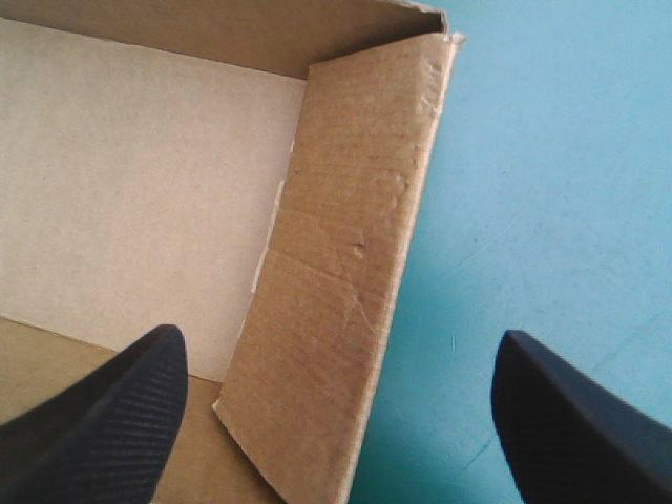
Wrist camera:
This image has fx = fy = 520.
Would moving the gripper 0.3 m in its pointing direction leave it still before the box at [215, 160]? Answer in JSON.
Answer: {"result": false}
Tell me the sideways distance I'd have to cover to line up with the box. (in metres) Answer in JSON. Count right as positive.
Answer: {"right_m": -0.070}
